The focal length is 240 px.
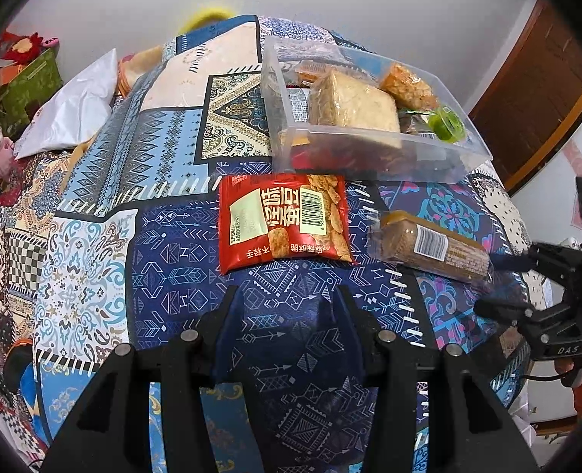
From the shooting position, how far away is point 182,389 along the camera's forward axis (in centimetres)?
5.2

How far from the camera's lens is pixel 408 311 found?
153 millimetres

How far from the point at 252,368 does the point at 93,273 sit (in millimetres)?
150

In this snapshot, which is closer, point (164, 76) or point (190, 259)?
point (190, 259)

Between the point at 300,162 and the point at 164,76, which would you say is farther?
the point at 164,76

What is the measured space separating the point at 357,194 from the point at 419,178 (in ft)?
0.290

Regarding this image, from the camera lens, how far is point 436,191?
0.231m

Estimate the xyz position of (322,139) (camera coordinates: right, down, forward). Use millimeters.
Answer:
(22, -66, 150)

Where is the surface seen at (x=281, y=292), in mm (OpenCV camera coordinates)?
(-6, 36, 149)

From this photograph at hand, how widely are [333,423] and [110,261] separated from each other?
0.195 metres

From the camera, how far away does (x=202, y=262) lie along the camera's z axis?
153mm

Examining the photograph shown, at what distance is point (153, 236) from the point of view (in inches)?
6.23

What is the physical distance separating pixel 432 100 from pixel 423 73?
0.454ft

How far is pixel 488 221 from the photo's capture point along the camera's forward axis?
22.7 centimetres

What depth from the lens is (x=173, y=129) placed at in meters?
0.215

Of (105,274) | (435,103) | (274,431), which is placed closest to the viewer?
(274,431)

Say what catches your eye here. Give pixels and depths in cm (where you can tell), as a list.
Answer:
- wooden door [537, 88]
- green cup [447, 124]: 20.3 cm
- white pillow [73, 107]
- red snack packet [283, 221]: 15.1 cm
- clear plastic bin [365, 111]
- cloth-covered table [167, 252]: 15.3 cm

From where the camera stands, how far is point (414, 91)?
0.161m
